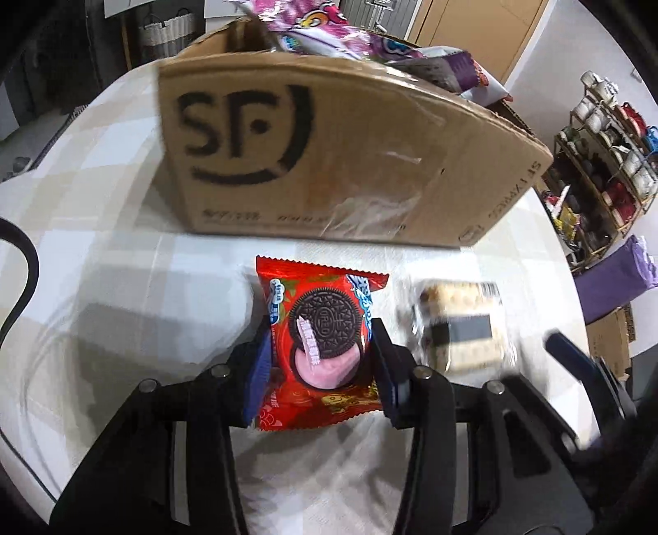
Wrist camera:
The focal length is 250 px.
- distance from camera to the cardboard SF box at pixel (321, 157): 10 cm
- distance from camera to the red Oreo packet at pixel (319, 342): 10 cm
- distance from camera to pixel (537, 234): 22 cm
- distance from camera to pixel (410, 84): 7 cm
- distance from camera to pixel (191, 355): 11 cm
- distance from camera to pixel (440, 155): 10 cm
